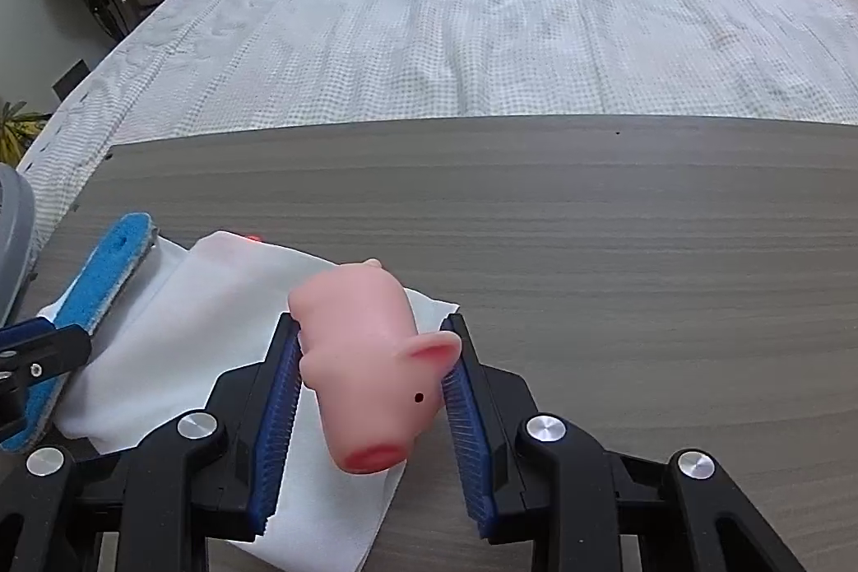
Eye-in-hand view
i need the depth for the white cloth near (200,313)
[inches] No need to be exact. Roughly 8 inches
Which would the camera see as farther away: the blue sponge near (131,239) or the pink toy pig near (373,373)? The blue sponge
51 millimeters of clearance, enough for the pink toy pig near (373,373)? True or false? True
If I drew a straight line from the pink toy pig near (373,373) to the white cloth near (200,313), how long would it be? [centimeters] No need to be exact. Roughly 12 centimeters
